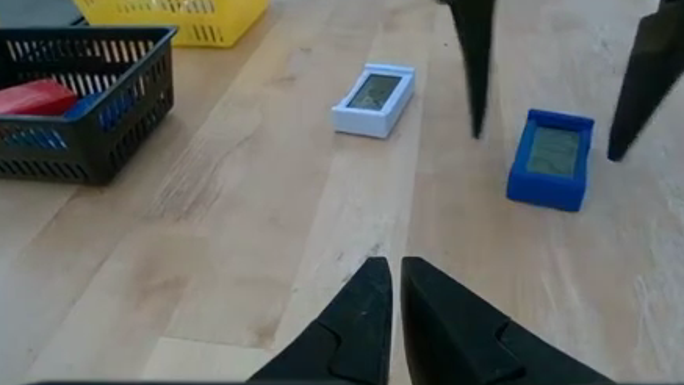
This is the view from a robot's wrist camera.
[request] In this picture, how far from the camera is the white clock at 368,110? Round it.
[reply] 12 inches
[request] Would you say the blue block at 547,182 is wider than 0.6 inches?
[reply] yes
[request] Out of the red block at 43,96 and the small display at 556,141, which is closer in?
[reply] the small display
